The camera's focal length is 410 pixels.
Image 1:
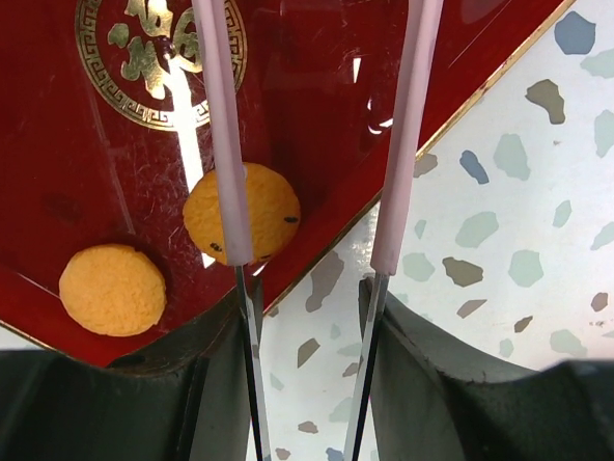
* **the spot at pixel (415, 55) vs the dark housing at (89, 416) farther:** The spot at pixel (415, 55).
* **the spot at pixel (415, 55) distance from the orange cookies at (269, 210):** 3.0 inches.
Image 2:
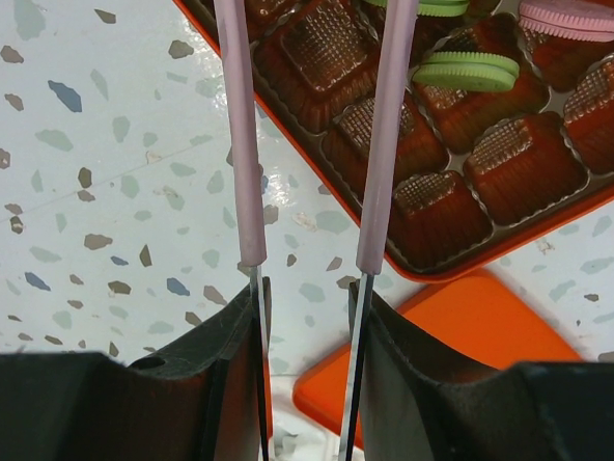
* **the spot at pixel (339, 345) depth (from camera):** 12.1 inches.
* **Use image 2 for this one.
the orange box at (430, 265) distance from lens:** 7.9 inches.
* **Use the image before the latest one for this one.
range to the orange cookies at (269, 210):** 6.0 inches.
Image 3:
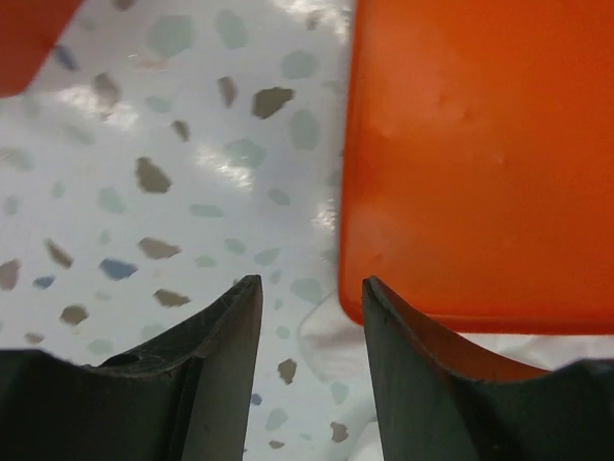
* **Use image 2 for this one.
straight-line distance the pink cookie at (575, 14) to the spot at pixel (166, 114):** 7.4 inches.
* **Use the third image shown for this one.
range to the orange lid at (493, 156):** 7.6 inches.
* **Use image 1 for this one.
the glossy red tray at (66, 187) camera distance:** 6.0 inches.
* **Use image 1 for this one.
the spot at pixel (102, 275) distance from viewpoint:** 6.3 inches.
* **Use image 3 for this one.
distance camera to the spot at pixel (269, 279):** 8.8 inches.
